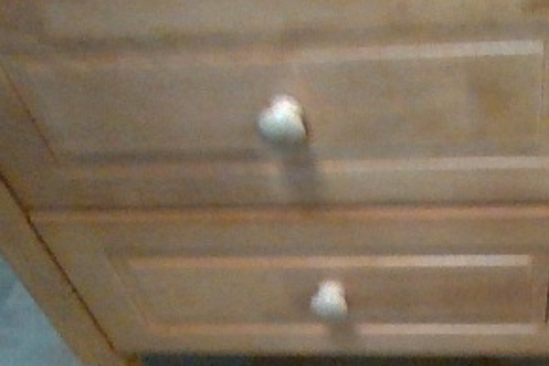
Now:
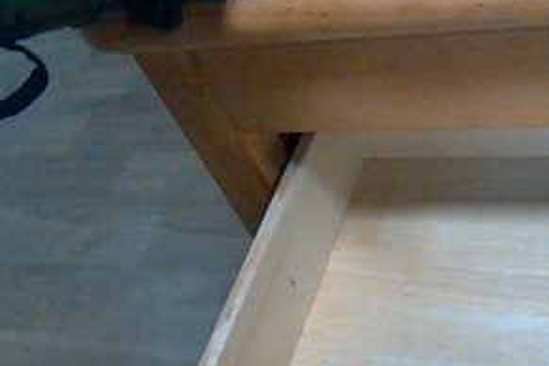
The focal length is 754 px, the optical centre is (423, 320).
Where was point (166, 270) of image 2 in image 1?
out of view
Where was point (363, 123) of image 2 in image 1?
out of view
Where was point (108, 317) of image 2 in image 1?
out of view
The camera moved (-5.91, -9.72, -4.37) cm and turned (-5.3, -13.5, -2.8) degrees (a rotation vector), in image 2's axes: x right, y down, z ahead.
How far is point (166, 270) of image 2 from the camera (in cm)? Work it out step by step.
In image 1: out of view, so can't triangulate
Estimated depth ≈ 100.1 cm
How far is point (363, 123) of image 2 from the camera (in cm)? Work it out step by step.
In image 1: out of view, so can't triangulate
Estimated depth ≈ 41.2 cm
